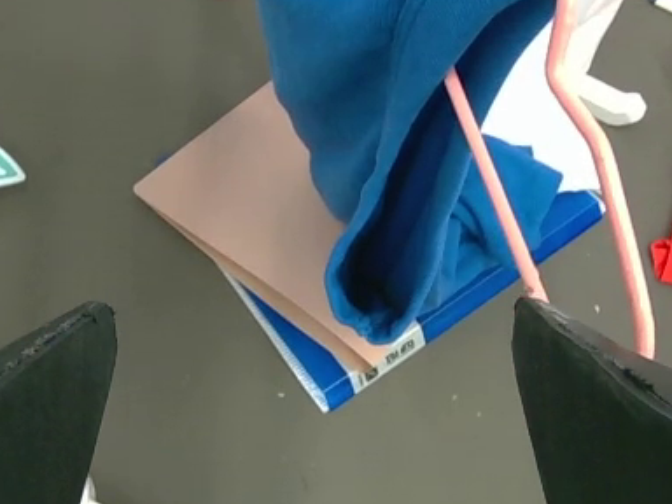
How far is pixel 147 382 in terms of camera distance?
0.479m

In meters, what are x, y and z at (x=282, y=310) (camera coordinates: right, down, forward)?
(-0.040, 0.043, 0.502)

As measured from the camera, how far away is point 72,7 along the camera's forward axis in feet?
2.077

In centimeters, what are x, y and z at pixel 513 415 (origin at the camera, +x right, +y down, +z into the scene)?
(13.2, 12.2, 52.2)

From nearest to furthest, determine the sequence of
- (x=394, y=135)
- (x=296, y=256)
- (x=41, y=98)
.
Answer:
(x=394, y=135)
(x=296, y=256)
(x=41, y=98)

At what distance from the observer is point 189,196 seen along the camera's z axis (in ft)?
1.769

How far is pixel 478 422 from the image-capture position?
1.686 feet

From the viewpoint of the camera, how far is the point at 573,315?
574mm

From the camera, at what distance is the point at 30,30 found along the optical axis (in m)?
0.610

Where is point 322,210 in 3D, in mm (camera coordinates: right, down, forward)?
(-11, -33, 538)

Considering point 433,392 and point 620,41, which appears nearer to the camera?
point 433,392

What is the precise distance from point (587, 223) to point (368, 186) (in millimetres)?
414

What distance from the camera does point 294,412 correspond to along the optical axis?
1.607ft

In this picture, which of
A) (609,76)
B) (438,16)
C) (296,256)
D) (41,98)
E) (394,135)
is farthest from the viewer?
(609,76)

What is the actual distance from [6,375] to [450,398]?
45.0cm

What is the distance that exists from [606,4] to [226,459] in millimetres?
471

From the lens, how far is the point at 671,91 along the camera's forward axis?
0.732m

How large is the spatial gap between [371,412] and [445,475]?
0.067 metres

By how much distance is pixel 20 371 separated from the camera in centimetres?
10.1

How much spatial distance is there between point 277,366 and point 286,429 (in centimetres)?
4.6

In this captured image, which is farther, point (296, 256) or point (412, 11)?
point (296, 256)

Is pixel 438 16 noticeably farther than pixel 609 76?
No

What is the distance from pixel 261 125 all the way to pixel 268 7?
0.317 metres
